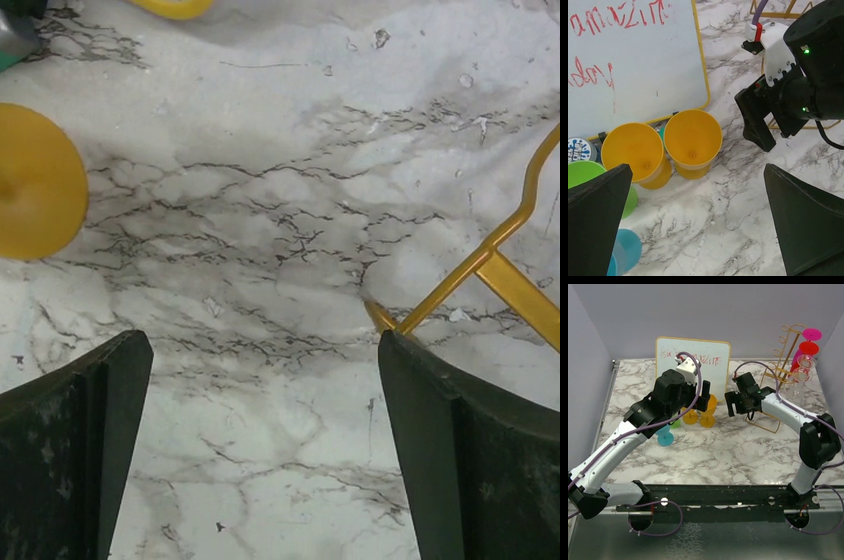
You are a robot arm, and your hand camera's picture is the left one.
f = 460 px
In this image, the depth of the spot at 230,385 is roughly 0.247 m.
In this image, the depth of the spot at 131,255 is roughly 0.230 m.
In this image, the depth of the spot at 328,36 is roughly 0.197 m.
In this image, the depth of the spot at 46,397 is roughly 0.089 m.
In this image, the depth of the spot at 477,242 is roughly 0.218 m.
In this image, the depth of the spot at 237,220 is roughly 0.222 m.
